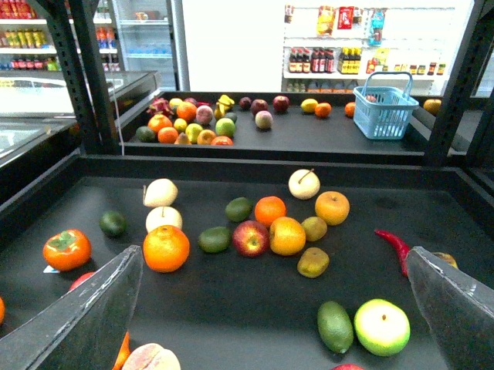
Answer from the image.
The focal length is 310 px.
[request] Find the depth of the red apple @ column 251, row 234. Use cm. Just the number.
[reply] 68.9
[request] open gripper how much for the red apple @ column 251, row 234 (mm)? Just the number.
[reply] 82
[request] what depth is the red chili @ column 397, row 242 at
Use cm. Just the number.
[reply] 72.1
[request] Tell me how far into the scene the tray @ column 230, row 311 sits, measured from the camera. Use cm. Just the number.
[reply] 58.0
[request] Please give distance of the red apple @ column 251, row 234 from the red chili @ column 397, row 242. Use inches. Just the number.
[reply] 13.6
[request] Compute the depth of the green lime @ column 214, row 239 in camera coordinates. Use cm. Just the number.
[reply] 69.7
